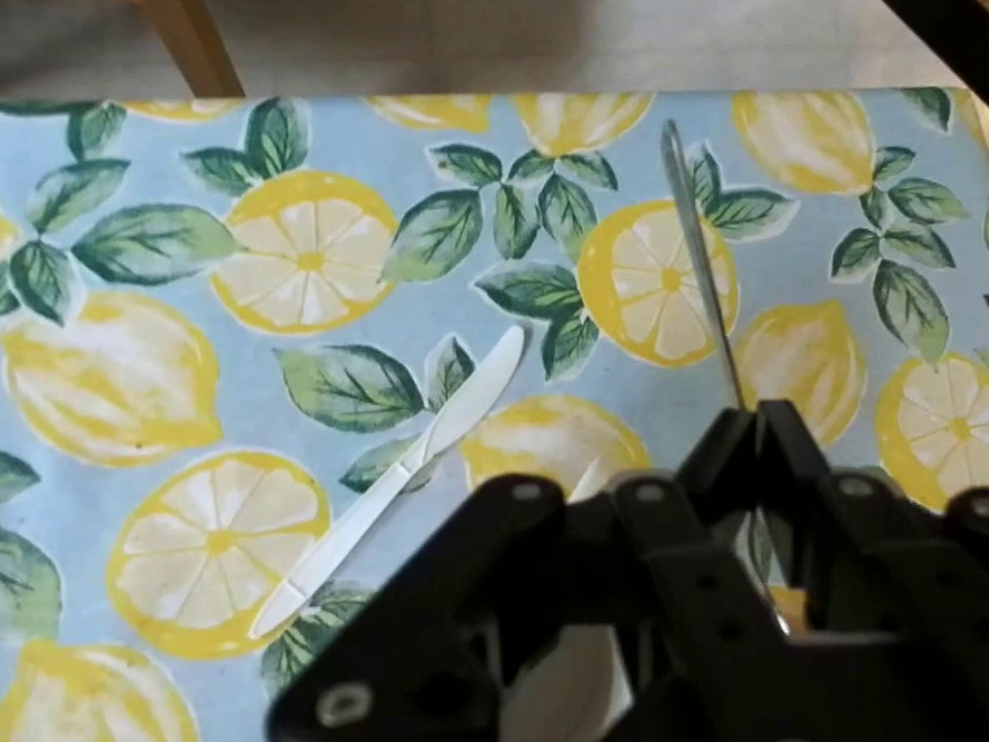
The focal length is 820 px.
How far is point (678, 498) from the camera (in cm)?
12.4
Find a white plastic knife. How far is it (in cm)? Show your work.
Pixel: (471, 403)
Endpoints: (254, 638), (523, 343)
Apparent size = sqrt((523 - 254)^2 + (638 - 343)^2) = 399 px
Actual size ≈ 15.2 cm
Distance = focal length * actual size / apparent size = 820 * 15.2 / 399 = 31.2 cm
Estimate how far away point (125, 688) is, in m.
0.290
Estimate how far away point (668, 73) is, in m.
1.334
